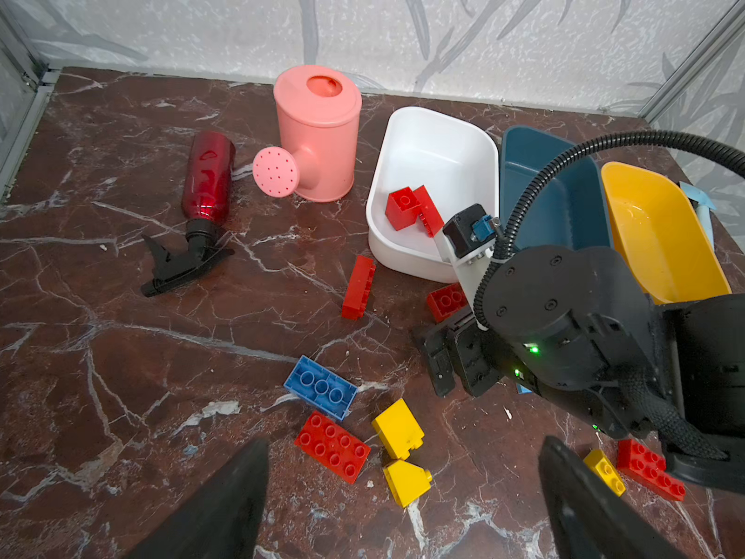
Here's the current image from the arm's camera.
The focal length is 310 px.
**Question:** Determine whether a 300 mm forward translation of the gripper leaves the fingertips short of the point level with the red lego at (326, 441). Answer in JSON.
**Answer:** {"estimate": false}

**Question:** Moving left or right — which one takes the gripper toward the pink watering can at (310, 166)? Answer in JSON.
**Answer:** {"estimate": "left"}

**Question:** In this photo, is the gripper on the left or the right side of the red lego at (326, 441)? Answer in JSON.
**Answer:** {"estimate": "right"}

